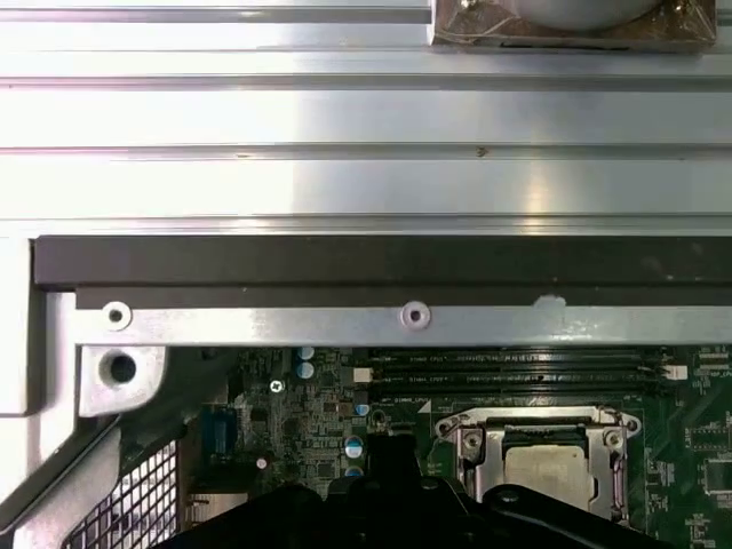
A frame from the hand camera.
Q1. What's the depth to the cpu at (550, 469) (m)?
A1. It's about 0.214 meters away.

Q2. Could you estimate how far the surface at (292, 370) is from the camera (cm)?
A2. 22.2 centimeters from the camera.

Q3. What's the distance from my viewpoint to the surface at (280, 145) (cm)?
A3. About 25.4 centimeters from the camera.

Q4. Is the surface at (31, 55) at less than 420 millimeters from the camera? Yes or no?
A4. Yes

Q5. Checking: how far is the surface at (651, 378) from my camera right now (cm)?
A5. Around 21.9 centimeters.

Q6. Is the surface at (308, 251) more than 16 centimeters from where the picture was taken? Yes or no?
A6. No

